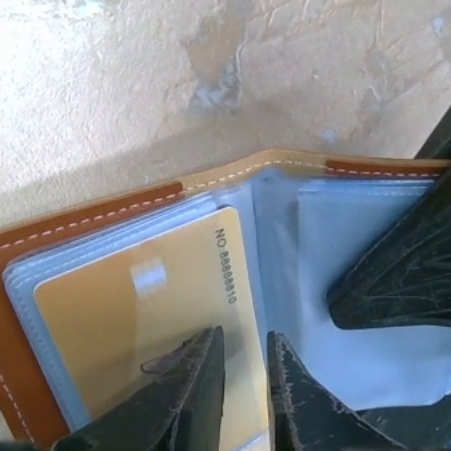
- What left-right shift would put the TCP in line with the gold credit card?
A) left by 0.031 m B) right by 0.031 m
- A
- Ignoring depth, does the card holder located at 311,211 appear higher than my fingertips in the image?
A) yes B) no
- A
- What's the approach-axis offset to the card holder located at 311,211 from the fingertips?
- 0.020 m.
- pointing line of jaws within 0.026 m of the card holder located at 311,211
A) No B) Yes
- A
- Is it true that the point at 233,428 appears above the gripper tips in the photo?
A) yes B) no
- B
